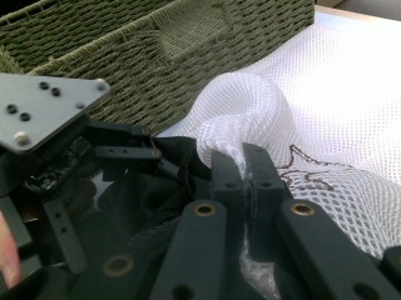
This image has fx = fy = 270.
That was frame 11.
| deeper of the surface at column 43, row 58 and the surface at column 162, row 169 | the surface at column 43, row 58 |
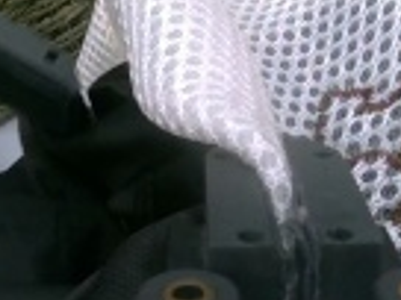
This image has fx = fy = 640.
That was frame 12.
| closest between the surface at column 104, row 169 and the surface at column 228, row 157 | the surface at column 228, row 157 |
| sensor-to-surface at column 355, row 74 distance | 13.2 cm |
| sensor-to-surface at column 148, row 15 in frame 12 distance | 11.7 cm |
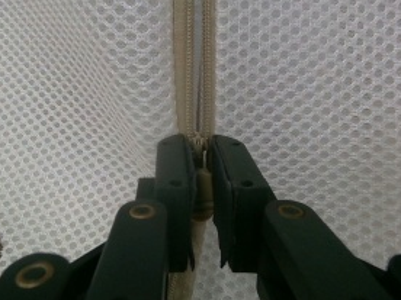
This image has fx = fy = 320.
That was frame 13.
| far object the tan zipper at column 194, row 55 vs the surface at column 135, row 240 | the tan zipper at column 194, row 55 |
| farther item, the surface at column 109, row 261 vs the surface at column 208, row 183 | the surface at column 208, row 183 |
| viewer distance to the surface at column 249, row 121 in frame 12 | 10.2 cm |
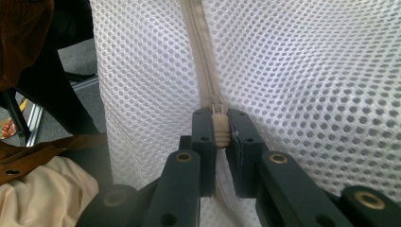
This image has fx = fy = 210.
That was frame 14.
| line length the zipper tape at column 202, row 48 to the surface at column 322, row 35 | 6.6 cm |
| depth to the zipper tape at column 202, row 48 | 11.7 cm |
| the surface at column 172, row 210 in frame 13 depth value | 7.5 cm |
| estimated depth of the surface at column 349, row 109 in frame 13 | 11.7 cm |
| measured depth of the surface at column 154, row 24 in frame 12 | 11.5 cm |
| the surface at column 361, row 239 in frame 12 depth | 7.8 cm |
